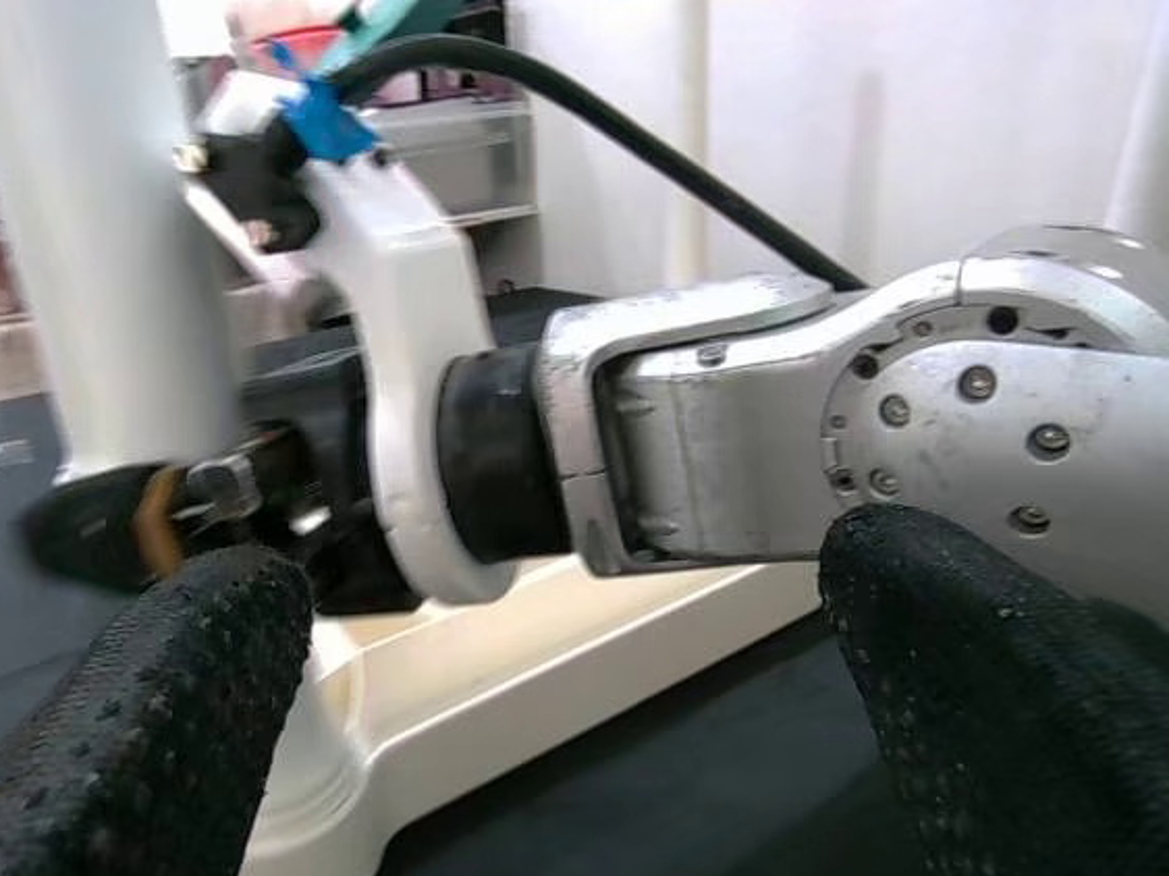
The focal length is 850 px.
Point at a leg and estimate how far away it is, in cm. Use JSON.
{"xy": [67, 210], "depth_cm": 18.7}
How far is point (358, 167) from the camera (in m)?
0.18
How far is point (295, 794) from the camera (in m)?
0.23
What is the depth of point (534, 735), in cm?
29.3
